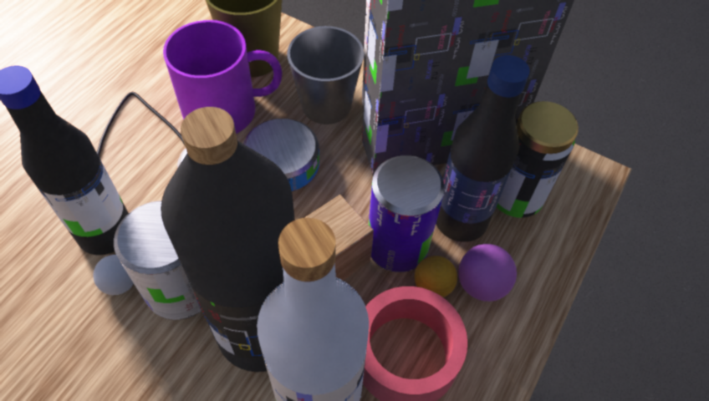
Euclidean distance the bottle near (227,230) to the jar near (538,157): 13.2 inches
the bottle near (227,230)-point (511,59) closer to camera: the bottle near (227,230)
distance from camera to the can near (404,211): 21.9 inches
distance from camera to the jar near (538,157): 23.6 inches
